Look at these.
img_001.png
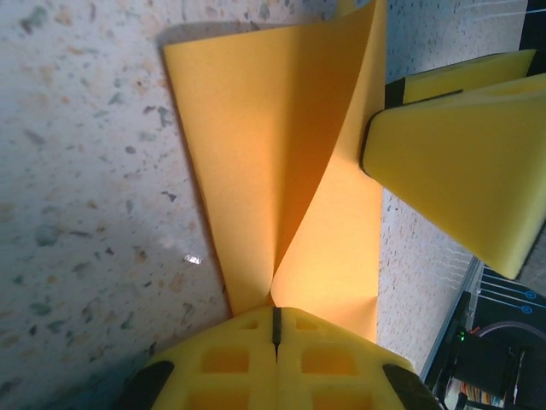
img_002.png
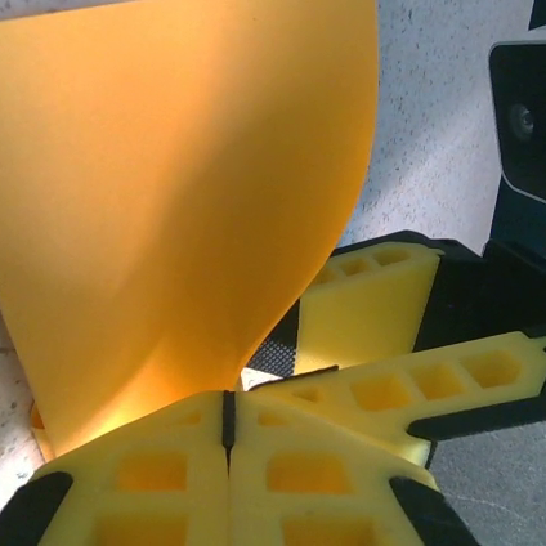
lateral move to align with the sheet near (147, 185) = 1.6 cm left
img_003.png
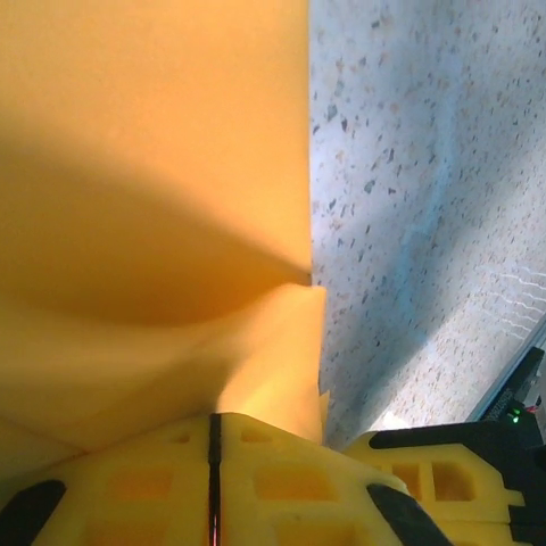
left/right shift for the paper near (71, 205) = 1.8 cm left
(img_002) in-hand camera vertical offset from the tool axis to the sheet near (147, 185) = 3.7 cm up
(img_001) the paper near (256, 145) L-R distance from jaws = 0.5 cm left
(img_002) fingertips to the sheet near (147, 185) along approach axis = 2.3 cm
